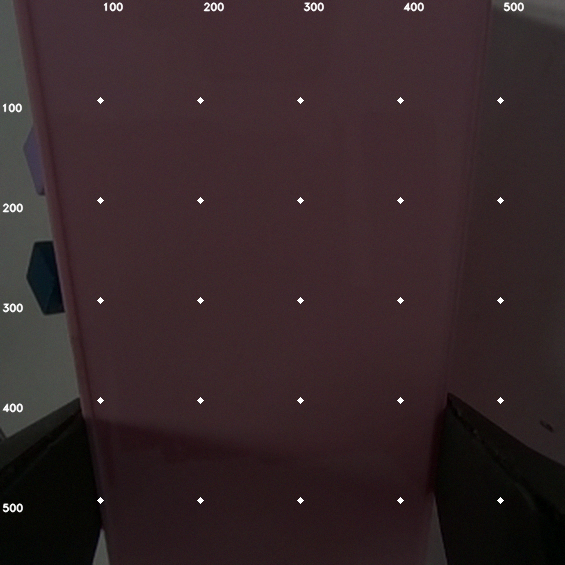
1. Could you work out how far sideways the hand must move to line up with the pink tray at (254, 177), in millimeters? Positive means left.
2
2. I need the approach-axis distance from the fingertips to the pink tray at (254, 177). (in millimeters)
8
